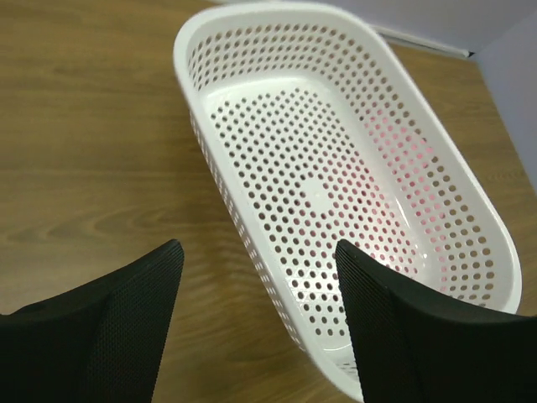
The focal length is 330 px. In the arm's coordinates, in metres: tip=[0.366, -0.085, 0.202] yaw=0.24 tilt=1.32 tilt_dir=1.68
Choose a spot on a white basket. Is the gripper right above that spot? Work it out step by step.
White basket: at (325, 147)
Spot straight below the gripper: (173, 294)
Error right in the picture ≈ 0.152 m
Error up in the picture ≈ 0.175 m
Picture right, in the arm's axes = (cos(yaw), sin(yaw)) = (cos(0.24), sin(0.24)) = (0.971, 0.238)
Picture up, in the arm's axes = (-sin(yaw), cos(yaw)) = (-0.238, 0.971)
Move = error right · picture right + error up · picture up = 0.152 · (0.971, 0.238) + 0.175 · (-0.238, 0.971) = (0.106, 0.206) m
Target = tip + move = (0.366, -0.085) + (0.106, 0.206) = (0.472, 0.121) m
Length of the move = √(0.106² + 0.206²) = 0.232 m
Lined up (within 0.02 m)? 0.232 ≥ 0.02, so no
